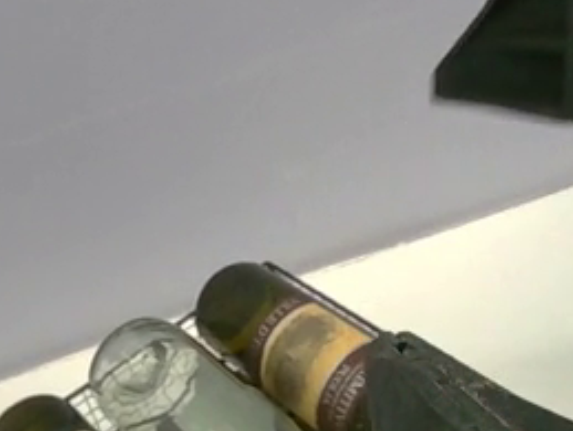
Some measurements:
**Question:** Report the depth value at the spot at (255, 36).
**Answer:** 76.8 cm

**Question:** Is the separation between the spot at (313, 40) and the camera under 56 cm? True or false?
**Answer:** false

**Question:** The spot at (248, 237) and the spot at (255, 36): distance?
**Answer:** 20.8 cm

